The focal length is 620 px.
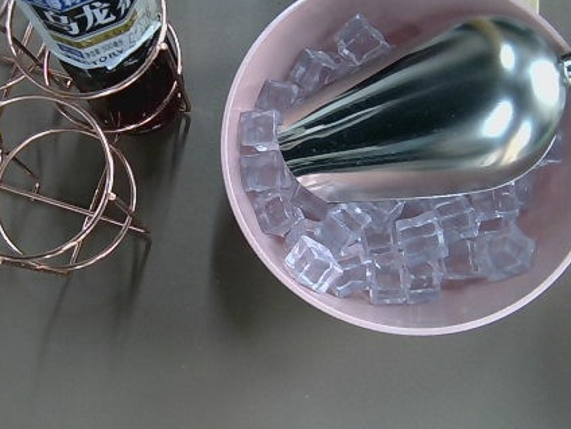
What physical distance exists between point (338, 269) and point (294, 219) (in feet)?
0.122

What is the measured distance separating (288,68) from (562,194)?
0.169m

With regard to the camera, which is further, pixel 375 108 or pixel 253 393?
pixel 253 393

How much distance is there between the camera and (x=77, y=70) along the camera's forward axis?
320 millimetres

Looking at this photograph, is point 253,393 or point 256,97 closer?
point 256,97

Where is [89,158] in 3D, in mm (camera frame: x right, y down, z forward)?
(-136, -39, 423)

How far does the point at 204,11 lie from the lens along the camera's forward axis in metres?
0.442

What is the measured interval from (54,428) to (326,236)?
0.715 ft

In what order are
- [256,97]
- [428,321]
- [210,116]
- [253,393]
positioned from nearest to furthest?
1. [428,321]
2. [256,97]
3. [253,393]
4. [210,116]

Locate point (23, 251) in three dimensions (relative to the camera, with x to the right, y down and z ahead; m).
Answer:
(-0.179, 0.025, 0.411)

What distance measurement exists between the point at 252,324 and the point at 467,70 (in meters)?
0.202

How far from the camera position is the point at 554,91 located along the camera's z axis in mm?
320

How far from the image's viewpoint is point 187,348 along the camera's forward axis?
40.5 centimetres

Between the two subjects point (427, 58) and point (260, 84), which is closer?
point (427, 58)

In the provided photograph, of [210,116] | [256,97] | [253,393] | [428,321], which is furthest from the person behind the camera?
[210,116]

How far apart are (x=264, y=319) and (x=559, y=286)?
192mm

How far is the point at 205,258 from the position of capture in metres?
0.415

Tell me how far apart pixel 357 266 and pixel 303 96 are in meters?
0.103

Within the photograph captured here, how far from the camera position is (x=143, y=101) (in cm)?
37.1

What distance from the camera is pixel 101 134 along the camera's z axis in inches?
12.05

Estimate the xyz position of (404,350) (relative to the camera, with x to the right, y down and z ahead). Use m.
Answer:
(0.076, 0.087, 0.410)

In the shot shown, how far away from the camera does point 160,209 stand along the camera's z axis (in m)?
0.419

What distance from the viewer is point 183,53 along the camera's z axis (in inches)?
17.19
